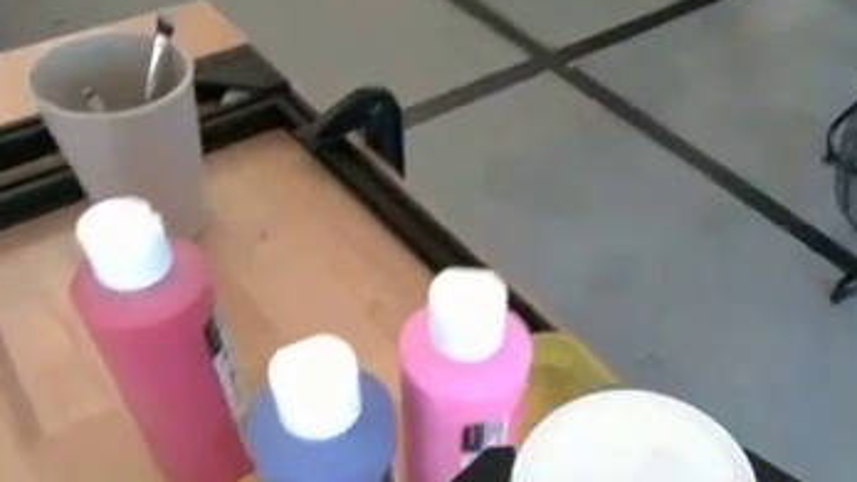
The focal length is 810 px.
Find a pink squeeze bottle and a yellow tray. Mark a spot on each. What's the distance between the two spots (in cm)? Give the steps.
Pink squeeze bottle: at (144, 283), depth ≈ 29.4 cm
Yellow tray: at (571, 374), depth ≈ 40.9 cm
Difference in the image plane ≈ 16.4 cm
Depth difference = 40.9 - 29.4 = 11.5 cm
Straight-line distance = sqrt(difference in the image plane^2 + depth difference^2) = sqrt(16.4^2 + 11.5^2) = 20.0 cm
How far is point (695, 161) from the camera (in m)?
1.990
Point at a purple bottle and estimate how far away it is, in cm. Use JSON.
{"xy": [319, 418], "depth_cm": 25.3}
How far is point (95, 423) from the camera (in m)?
0.415
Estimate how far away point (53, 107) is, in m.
0.405
